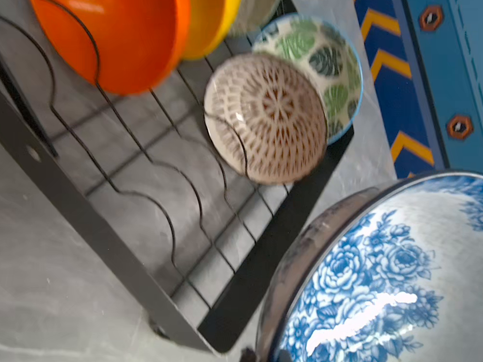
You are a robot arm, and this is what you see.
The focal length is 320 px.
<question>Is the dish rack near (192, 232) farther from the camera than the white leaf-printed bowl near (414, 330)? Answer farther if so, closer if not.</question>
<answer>farther</answer>
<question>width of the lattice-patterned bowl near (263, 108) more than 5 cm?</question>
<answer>yep</answer>
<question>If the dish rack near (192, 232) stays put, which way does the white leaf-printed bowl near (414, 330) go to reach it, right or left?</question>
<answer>left</answer>
